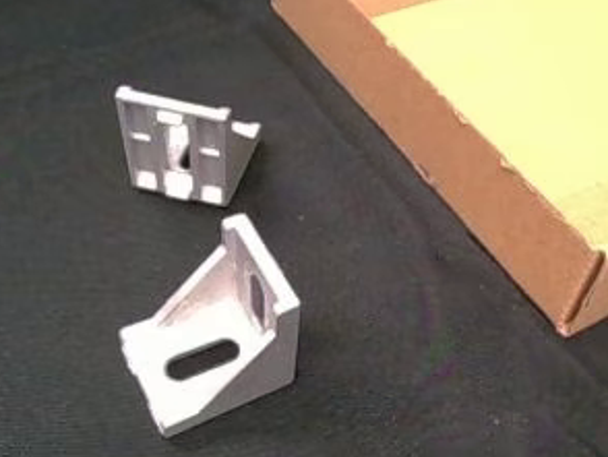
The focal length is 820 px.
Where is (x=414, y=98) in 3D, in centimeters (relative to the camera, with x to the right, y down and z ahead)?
(3.9, -4.6, 28.8)

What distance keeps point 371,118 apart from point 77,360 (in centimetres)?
14.5

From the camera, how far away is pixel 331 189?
0.295 meters

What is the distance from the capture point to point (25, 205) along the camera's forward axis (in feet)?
0.924

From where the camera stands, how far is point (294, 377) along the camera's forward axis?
23.6cm

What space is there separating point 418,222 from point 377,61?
6.2 cm

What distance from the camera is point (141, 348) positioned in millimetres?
238

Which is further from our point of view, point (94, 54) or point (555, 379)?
point (94, 54)

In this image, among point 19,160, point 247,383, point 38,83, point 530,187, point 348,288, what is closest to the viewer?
point 247,383

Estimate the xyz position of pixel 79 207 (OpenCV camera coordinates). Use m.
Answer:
(-0.074, -0.006, 0.282)

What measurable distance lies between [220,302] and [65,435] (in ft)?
0.183

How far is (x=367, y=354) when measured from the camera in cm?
25.0

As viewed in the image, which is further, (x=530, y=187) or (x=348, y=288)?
(x=348, y=288)

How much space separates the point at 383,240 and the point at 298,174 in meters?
0.042

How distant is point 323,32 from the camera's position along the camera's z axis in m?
0.331

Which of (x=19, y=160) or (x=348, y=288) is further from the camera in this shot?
(x=19, y=160)

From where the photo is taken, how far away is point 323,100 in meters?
0.327

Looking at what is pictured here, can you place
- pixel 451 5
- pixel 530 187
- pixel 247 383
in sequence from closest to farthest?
pixel 247 383, pixel 530 187, pixel 451 5

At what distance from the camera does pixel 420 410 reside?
0.239 meters

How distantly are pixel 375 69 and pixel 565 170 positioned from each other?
82 mm

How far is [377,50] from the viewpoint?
29.9 cm

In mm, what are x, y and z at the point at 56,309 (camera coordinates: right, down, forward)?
(-74, 25, 256)

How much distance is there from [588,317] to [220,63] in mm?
177
